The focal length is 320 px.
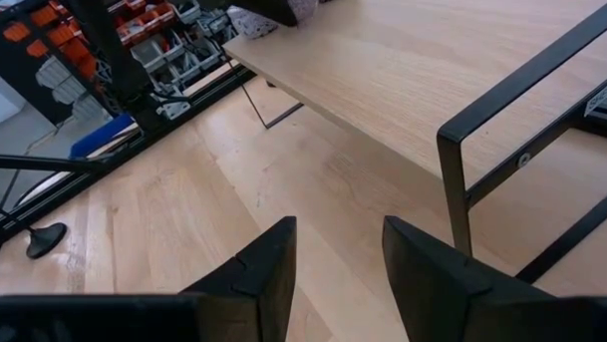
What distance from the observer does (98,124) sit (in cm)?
285.7

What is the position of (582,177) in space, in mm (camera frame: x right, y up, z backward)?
(237, -6, -267)

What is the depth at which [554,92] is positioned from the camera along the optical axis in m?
0.152

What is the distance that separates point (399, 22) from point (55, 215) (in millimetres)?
691

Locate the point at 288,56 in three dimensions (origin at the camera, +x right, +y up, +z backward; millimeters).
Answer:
(-15, 114, -321)

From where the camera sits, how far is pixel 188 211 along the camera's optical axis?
1.503ft

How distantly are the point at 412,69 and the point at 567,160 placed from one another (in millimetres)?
187

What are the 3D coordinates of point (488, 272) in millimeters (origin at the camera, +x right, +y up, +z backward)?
(39, -21, -66)

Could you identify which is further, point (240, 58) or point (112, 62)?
point (112, 62)

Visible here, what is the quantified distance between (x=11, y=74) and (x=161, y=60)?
1.910 m

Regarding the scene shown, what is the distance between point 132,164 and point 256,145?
305 mm

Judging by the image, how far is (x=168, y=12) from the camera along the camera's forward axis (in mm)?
2146

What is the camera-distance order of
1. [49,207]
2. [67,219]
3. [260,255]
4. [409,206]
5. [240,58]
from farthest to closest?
[49,207] → [67,219] → [240,58] → [409,206] → [260,255]

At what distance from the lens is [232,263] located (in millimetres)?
71

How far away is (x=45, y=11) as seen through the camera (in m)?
2.202

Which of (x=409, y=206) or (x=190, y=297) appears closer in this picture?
(x=190, y=297)

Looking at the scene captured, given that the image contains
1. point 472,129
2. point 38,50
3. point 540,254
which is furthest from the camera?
point 38,50

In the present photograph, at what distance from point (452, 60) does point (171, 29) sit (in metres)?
2.400

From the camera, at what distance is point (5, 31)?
90.00 inches

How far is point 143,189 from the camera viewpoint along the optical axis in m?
0.555

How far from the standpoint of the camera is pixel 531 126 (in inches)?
5.68

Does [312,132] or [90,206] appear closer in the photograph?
[312,132]

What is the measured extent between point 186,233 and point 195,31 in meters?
2.213
